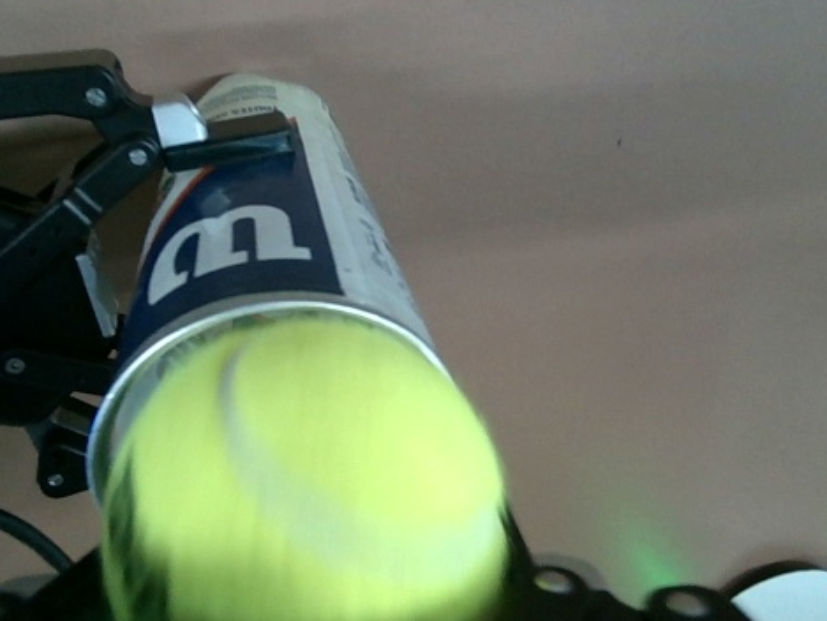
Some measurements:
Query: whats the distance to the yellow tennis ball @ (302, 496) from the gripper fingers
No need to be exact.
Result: about 7 cm
